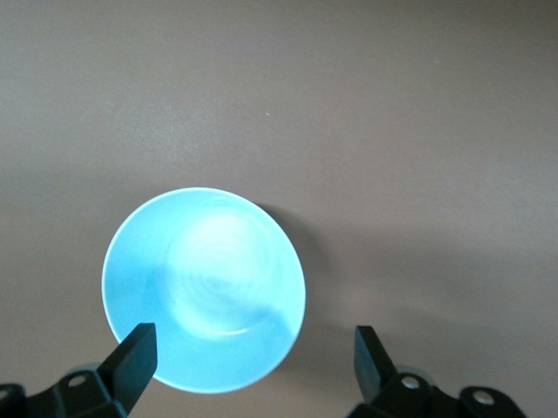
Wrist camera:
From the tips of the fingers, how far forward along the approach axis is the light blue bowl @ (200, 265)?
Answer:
About 71 millimetres.
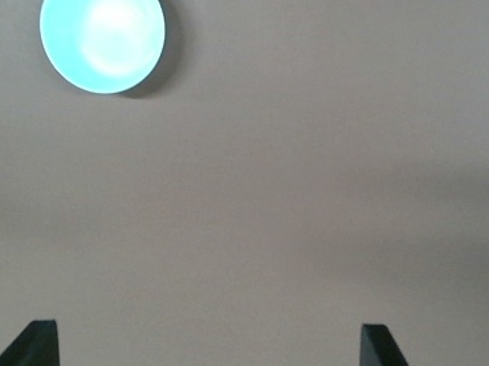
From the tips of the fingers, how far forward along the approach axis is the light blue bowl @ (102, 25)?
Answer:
About 371 millimetres.
